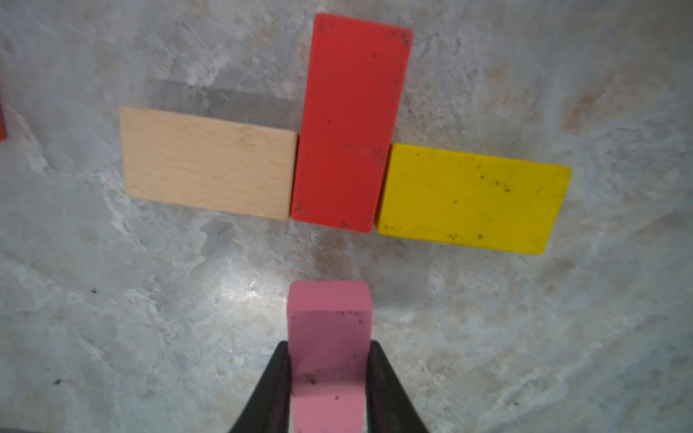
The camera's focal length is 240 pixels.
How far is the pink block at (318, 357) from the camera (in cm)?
8.1
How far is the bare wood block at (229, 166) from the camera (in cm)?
8.2
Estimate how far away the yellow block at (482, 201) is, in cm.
8.6
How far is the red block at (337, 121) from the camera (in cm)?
8.0
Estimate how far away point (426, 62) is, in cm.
8.9
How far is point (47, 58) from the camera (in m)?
0.09
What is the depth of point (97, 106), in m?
0.09
